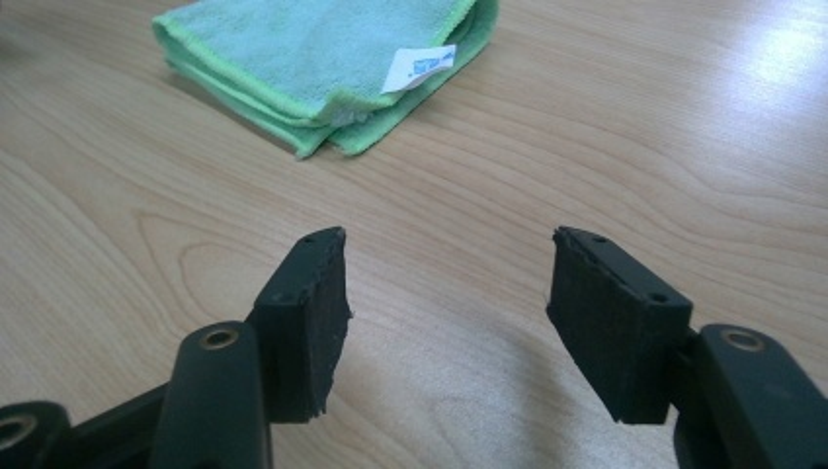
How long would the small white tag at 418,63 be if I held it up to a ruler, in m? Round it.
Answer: 0.03m
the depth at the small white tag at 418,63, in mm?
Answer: 179mm
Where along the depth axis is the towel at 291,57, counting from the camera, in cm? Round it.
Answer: 19cm
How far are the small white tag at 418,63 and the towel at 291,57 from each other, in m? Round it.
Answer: 0.06m
